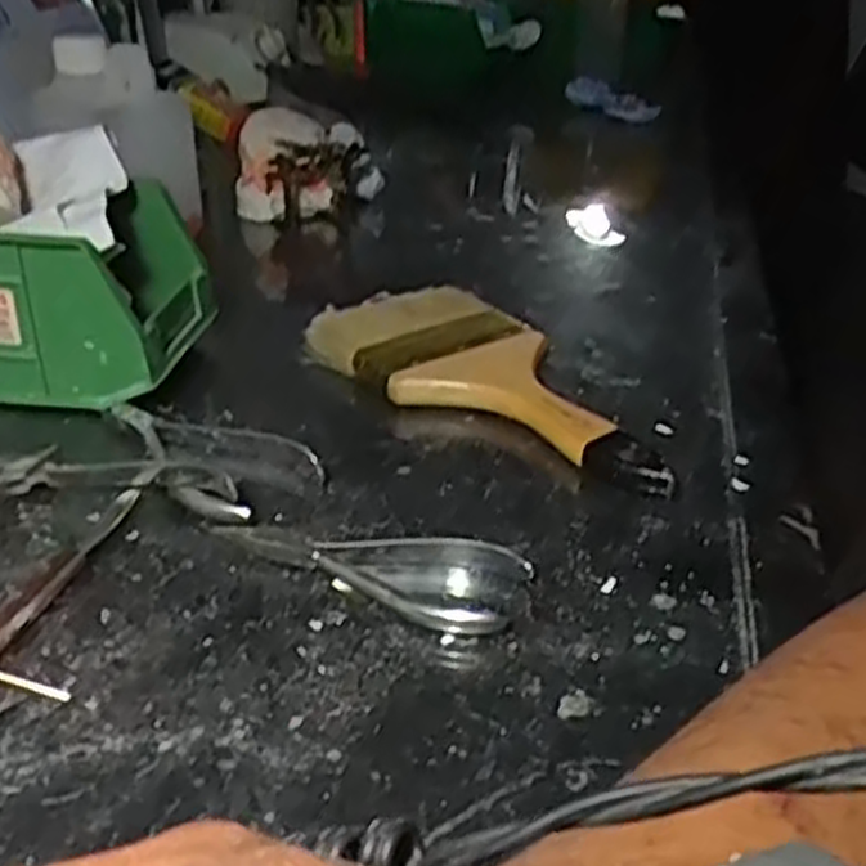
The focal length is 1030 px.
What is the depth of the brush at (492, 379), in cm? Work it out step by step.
Edges: (304, 334), (674, 473)
Actual span parallel to the image plane ≈ 19.9 cm
Span in the image = √((674 − 304)² + (473 − 334)²) = 395 px
Depth = focal length × actual span / span in the image = 1030 × 19.9 / 395 = 51.9 cm
